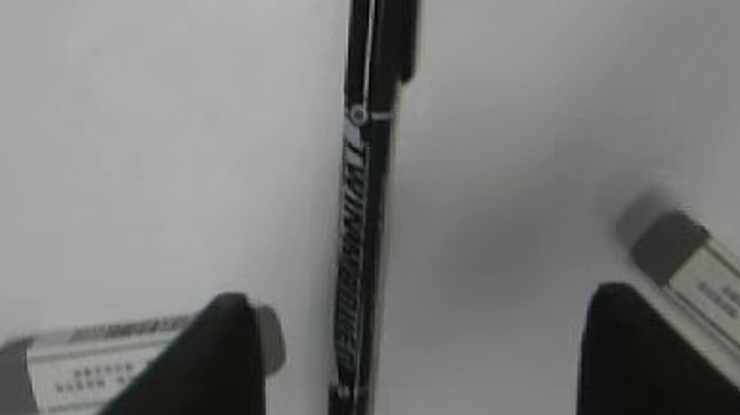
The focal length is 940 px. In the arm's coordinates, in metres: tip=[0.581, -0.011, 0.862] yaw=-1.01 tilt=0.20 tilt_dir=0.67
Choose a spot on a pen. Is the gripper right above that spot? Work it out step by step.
Pen: at (373, 165)
Spot straight below the gripper: (428, 188)
Error right in the image ≈ -0.012 m
Error up in the image ≈ 0.007 m
Image right, in the arm's axes = (cos(yaw), sin(yaw)) = (cos(-1.01), sin(-1.01)) = (0.532, -0.847)
Image up, in the arm's axes = (-sin(yaw), cos(yaw)) = (0.847, 0.532)
Move = error right × image right + error up × image up = -0.012 × (0.532, -0.847) + 0.007 × (0.847, 0.532) = (0.000, 0.014) m
Target = tip + move = (0.581, -0.011) + (0.000, 0.014) = (0.581, 0.003) m
Length of the move = √(0.000² + 0.014²) = 0.014 m
Lined up (within 0.02 m)? 0.014 < 0.02, so yes
